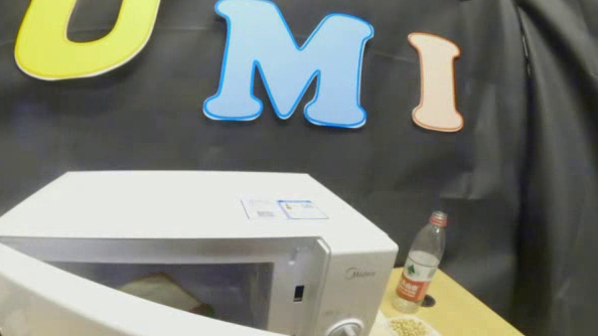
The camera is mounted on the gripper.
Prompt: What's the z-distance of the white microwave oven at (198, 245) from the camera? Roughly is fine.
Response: The white microwave oven at (198, 245) sits about 0.27 m away.

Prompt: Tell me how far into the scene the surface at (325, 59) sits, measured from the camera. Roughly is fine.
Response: That's 0.69 m.

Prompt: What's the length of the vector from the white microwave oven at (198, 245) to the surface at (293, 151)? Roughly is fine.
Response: Approximately 0.45 m.

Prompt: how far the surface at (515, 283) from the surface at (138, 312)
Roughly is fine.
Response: roughly 1.10 m

